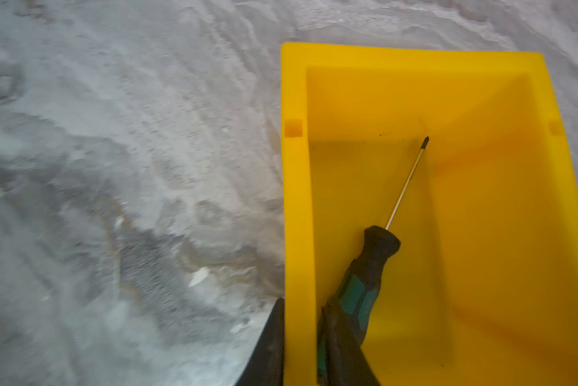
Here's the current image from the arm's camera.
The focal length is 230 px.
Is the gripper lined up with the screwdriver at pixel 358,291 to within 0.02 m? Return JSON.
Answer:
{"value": false}
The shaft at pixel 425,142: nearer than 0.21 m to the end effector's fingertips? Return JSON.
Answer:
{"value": true}
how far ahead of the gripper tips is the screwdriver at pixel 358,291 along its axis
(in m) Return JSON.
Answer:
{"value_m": 0.019}
